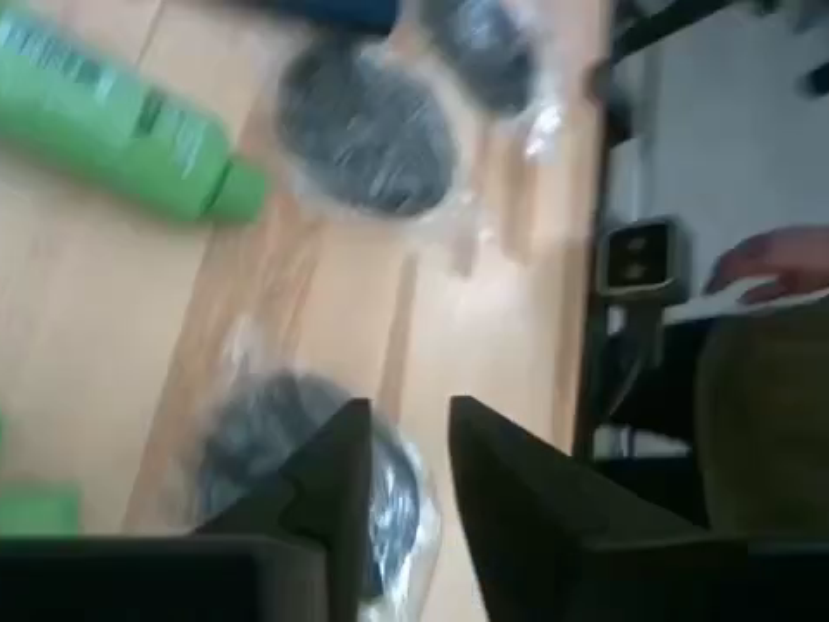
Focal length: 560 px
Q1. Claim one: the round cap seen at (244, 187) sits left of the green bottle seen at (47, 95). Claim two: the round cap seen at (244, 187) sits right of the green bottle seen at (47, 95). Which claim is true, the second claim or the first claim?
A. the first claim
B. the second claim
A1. B

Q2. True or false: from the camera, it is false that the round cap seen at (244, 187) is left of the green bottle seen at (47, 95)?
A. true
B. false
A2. A

